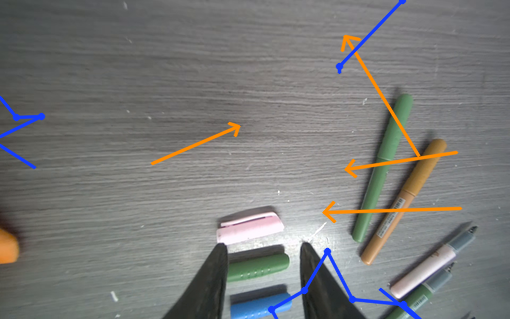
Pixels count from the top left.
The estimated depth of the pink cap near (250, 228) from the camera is 15.4cm.
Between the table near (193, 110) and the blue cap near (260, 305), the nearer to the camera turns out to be the table.
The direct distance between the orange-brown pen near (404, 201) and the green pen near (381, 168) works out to 4.4cm.
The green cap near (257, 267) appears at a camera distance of 16.1cm.
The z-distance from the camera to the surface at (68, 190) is 13.5cm.
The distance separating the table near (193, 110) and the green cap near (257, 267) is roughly 14.0cm.
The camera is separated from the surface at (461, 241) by 20.3cm.
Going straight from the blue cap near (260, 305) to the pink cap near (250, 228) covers 7.5cm.
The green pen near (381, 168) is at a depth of 16.8cm.
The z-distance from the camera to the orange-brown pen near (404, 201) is 17.8cm.
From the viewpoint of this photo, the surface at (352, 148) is 17.1cm away.
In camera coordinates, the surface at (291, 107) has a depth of 15.6cm.
